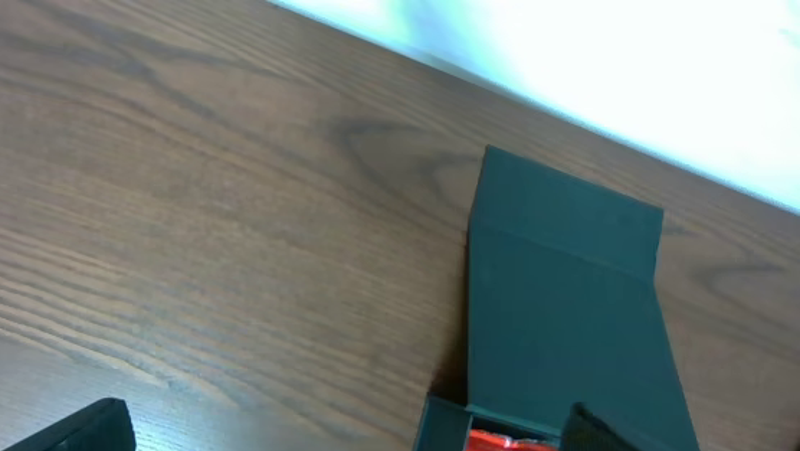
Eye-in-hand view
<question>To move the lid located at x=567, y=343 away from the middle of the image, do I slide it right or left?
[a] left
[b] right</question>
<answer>b</answer>
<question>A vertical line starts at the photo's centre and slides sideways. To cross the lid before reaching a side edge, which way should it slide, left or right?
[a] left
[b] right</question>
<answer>b</answer>
